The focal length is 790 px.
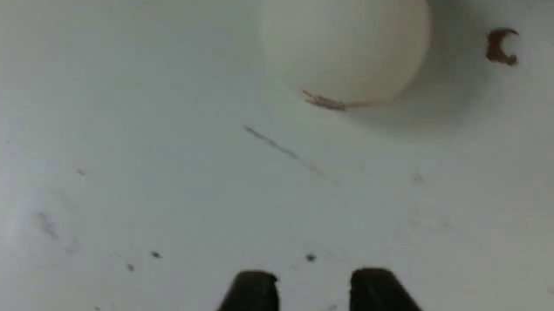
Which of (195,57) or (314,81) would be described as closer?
(314,81)

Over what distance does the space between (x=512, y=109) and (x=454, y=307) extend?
0.052 m

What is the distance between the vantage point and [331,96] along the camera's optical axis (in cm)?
17.9

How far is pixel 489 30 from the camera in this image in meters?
0.205

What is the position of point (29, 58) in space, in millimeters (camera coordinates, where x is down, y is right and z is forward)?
(-26, -67, 216)

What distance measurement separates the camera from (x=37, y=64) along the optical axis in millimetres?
215

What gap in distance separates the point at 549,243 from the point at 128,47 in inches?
4.72

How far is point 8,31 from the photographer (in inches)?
8.57

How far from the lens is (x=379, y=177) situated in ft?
0.660

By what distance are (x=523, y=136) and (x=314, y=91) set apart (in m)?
0.058

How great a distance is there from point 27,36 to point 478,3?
4.81 inches

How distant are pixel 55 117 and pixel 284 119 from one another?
62 millimetres

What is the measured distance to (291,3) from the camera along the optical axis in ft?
0.567

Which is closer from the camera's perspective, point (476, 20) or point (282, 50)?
point (282, 50)

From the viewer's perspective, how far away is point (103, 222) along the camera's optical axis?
206 millimetres

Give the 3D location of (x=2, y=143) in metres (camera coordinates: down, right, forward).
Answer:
(-0.003, -0.073, 0.212)

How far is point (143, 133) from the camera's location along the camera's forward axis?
0.209 m

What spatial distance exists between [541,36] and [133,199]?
0.375 feet

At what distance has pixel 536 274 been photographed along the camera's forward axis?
19.3 centimetres

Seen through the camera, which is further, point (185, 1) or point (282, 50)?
point (185, 1)

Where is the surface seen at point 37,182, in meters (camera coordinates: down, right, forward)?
(0.007, -0.063, 0.210)
